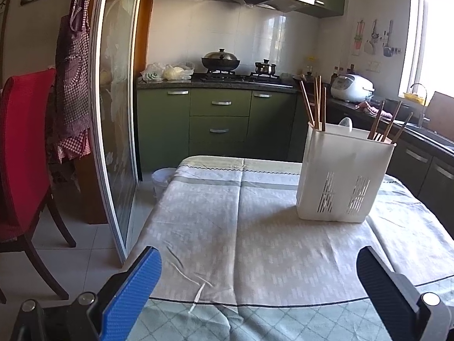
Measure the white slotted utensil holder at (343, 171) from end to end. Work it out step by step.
True span ≈ 16.4 cm
Edges: (336, 221), (352, 128)
Span in pixels = √((352 − 336)² + (221 − 128)²) = 94 px
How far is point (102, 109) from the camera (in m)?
0.78
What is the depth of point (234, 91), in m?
1.68
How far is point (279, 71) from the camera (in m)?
2.23
